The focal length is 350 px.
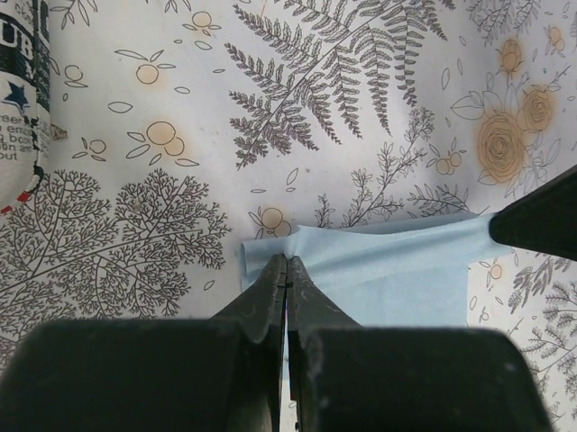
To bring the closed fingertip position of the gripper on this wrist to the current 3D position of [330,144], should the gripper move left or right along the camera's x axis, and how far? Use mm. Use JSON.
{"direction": "right", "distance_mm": 22}

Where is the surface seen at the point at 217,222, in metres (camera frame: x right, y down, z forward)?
(-0.032, 0.002, 0.154)

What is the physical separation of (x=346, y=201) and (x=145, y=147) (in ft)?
0.32

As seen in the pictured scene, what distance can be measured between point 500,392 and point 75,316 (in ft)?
0.49

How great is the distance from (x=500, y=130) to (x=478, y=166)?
0.096 ft

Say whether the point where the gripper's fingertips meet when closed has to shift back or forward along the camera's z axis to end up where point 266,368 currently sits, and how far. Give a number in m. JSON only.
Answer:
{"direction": "back", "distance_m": 0.098}

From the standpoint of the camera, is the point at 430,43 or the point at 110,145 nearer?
the point at 110,145

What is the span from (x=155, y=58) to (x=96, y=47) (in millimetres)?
21

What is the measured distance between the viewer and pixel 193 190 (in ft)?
0.49

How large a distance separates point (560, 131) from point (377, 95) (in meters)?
0.15

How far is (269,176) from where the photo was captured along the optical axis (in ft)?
0.53

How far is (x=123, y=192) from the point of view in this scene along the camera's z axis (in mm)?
140

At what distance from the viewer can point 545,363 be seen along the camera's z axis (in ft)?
0.78

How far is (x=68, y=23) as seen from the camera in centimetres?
13.2

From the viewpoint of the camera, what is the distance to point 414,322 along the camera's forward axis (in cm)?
19.4

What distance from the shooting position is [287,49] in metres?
0.16

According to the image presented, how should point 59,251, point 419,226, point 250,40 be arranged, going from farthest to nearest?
point 419,226 → point 250,40 → point 59,251

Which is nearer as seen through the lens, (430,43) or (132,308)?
(132,308)

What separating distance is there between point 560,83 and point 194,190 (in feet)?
0.81

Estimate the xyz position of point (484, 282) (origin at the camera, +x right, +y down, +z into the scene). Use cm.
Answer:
(11.9, 3.8, 21.3)

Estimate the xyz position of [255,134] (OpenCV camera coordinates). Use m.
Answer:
(-0.015, -0.038, 0.159)

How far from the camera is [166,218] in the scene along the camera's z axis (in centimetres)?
14.7

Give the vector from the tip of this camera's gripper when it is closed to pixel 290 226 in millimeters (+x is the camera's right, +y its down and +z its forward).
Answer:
(2, -16, 17)

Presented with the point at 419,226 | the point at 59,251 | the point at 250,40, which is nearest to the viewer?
the point at 59,251

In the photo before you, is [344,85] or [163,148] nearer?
[163,148]

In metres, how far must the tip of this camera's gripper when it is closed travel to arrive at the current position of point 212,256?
0.03

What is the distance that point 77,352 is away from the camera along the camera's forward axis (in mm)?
32
